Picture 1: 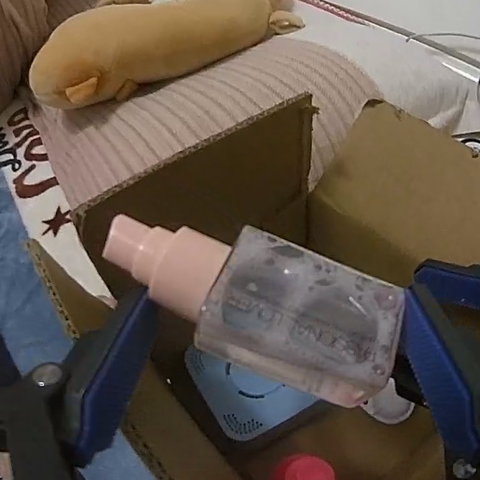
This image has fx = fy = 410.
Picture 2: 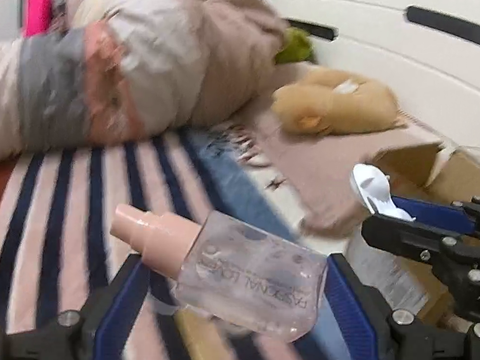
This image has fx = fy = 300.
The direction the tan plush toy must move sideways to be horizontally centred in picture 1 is right.
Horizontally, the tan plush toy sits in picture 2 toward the right.
